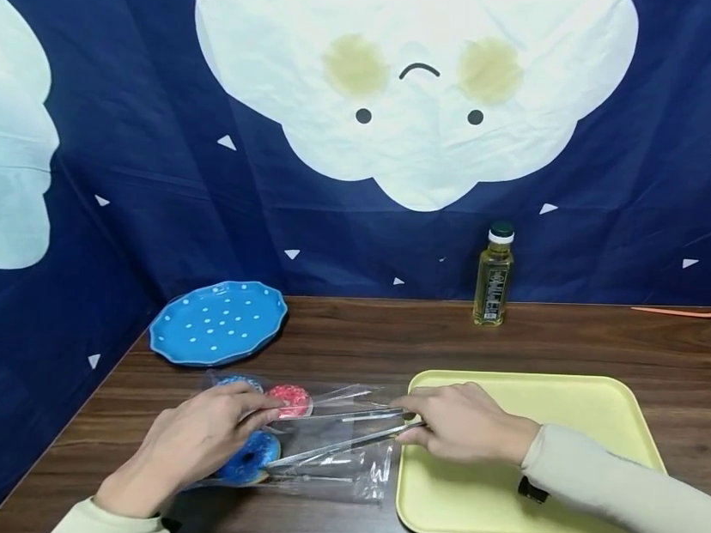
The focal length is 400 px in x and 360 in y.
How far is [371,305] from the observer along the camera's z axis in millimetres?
720

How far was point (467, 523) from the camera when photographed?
39.6cm

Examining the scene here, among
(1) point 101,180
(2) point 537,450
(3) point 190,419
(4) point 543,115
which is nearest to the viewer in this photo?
(2) point 537,450

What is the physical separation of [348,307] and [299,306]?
0.089 meters

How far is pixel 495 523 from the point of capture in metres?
0.393

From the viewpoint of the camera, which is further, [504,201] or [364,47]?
[504,201]

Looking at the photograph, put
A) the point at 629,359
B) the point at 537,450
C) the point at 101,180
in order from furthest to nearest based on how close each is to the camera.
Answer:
1. the point at 101,180
2. the point at 629,359
3. the point at 537,450

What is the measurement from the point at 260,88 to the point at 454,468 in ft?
1.782

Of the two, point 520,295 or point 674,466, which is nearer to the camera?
point 674,466

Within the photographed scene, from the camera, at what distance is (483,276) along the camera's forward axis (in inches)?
23.10

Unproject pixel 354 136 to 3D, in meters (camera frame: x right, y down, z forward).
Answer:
(0.001, -0.179, 0.521)

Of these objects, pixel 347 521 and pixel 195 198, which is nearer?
pixel 347 521

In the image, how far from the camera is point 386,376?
1.857 ft

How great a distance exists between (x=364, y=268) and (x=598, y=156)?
0.391 meters

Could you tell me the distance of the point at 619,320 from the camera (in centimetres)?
61.3

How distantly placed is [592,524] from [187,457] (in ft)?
1.321

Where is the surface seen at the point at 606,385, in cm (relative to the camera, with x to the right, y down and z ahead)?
(34.5, 18.3, 49.8)

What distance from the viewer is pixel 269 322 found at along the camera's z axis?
2.243ft

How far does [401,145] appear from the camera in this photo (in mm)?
518

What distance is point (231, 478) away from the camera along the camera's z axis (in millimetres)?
463

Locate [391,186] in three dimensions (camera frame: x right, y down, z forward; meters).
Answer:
(0.050, -0.120, 0.552)

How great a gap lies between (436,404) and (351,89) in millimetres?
403

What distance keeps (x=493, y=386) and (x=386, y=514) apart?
0.695 feet
